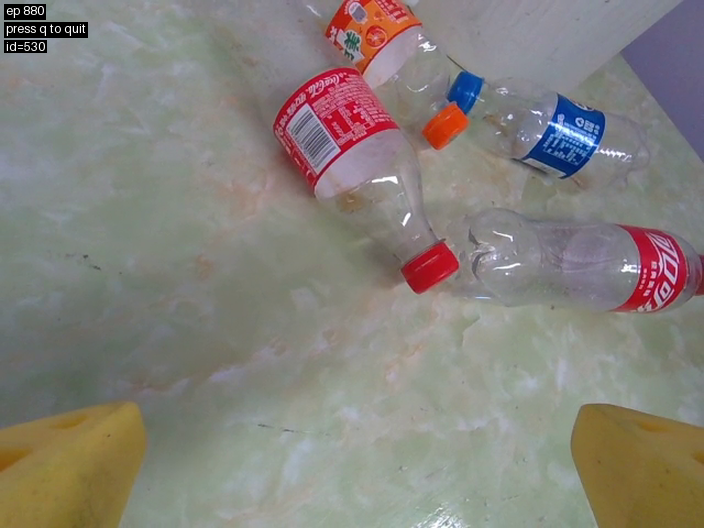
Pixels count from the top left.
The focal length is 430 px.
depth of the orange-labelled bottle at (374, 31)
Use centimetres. 28.0
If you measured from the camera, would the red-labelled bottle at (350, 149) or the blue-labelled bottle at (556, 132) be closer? red-labelled bottle
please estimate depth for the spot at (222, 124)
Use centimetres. 26.8
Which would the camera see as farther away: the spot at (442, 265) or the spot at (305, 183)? spot at (305, 183)
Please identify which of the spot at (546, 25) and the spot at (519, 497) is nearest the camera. spot at (519, 497)
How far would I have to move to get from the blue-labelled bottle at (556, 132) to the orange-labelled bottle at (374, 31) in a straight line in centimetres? 15.1
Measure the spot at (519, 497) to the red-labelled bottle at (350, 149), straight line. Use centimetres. 21.6
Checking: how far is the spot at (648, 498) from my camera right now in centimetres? 7.2
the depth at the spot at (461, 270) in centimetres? 25.7
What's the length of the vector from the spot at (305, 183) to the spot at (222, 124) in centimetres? 6.2
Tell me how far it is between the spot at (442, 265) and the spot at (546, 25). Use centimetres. 23.3
